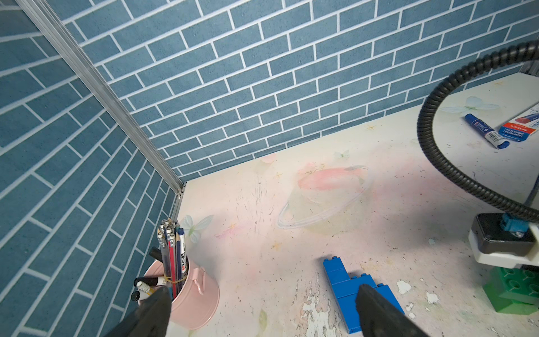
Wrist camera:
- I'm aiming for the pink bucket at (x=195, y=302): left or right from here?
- Left
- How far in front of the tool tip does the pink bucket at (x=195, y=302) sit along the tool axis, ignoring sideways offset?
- 13.5 cm
